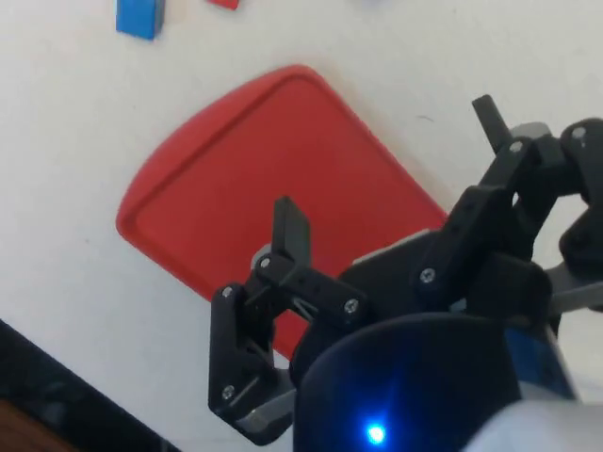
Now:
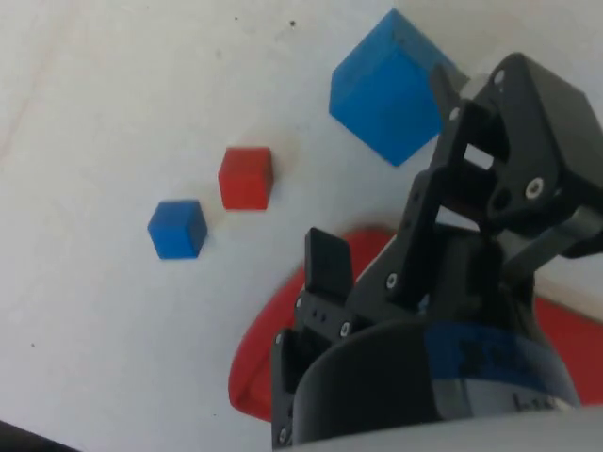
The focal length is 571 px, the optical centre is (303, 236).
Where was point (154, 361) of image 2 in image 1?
[50, 163]
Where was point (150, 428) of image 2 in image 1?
[11, 244]
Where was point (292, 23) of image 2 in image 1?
out of view
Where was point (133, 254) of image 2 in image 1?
[78, 33]
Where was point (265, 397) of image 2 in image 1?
[147, 231]
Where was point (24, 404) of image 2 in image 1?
out of view
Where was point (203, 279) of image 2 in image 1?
[138, 82]
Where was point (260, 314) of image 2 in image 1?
[186, 124]
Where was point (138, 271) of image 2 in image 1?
[76, 53]
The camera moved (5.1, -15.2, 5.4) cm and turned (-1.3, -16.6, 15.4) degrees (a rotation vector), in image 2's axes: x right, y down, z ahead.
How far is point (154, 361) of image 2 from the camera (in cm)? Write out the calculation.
Same point in image 1: (50, 163)
Lens distortion: small
With the camera's turn undone = (50, 163) rotated by (1.3, 16.6, -15.4) degrees = (217, 200)
Parallax in y = 200 - 361 = -161 px
Pixels from centre = 200 - 236 = -36 px
Depth = (focal length * move down - pixels from centre * move ahead) / parallax = (571 * (-15.2) - (-36) * 5.4) / (-161) = (-8679.2 - (-194.4)) / (-161) = -8484.8 / (-161) = 52.7 cm
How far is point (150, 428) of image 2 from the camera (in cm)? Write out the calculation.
Same point in image 1: (11, 244)
Lens distortion: small
With the camera's turn undone = (11, 244) rotated by (1.3, 16.6, -15.4) degrees = (205, 280)
Parallax in y = 280 - 428 = -148 px
Pixels from centre = 280 - 236 = 44 px
Depth = (focal length * move down - pixels from centre * move ahead) / parallax = (571 * (-15.2) - 44 * 5.4) / (-148) = (-8679.2 - 237.6) / (-148) = -8916.8 / (-148) = 60.2 cm
